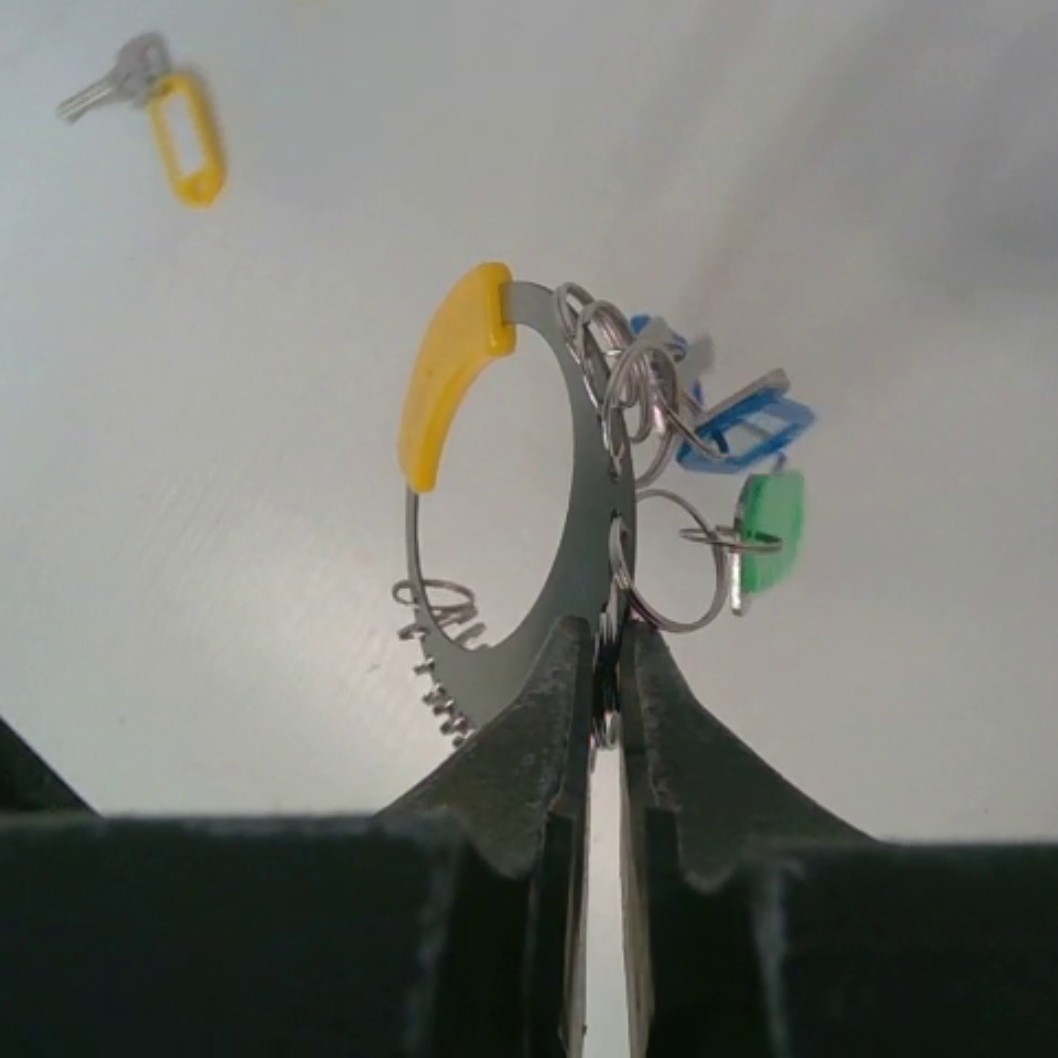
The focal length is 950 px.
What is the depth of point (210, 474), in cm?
35.8
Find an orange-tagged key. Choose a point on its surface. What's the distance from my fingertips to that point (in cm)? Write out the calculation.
Where the fingertips would meet: pixel (606, 639), depth ~ 14.9 cm
Orange-tagged key: pixel (179, 104), depth ~ 35.3 cm
Forward = object depth - fingertip depth = 35.3 - 14.9 = 20.4 cm
Right of the fingertips ~ -16.3 cm
Down from the fingertips ~ -17.7 cm
Distance = sqrt(forward**2 + right**2 + down**2) = sqrt(20.4**2 + (-16.3)**2 + (-17.7)**2) = 31.5 cm
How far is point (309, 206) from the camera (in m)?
0.340
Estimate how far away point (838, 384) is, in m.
0.292
